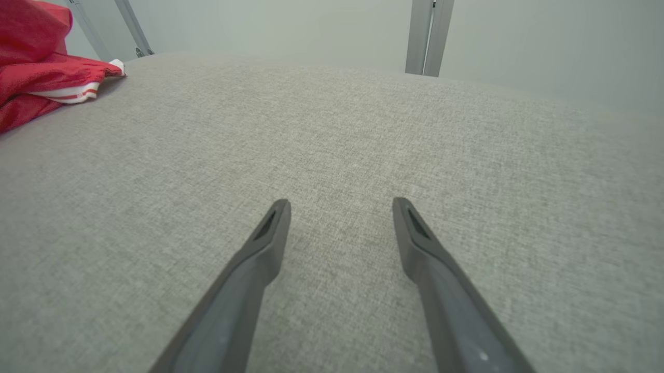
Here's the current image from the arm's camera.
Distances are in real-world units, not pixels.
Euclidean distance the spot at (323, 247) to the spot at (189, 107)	18.3cm
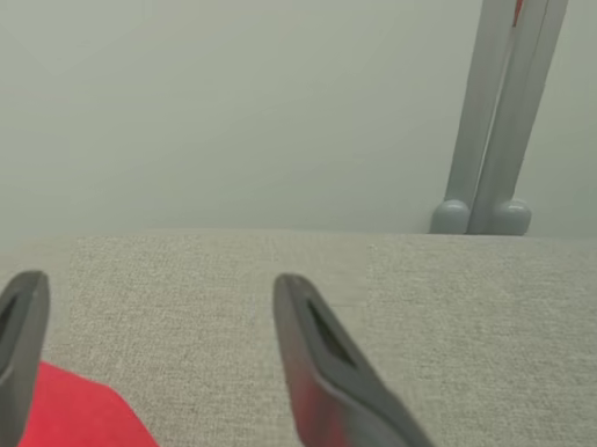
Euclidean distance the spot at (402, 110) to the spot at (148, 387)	48.7cm
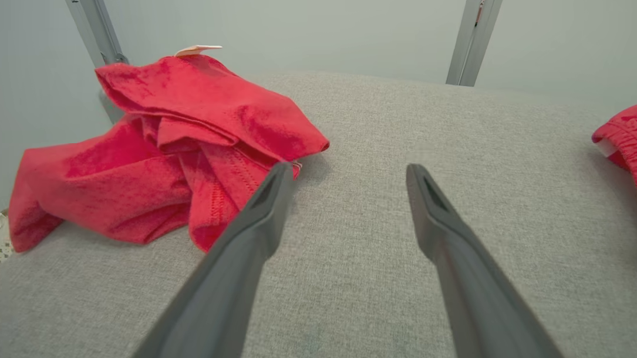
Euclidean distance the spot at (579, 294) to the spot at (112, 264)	30.4cm
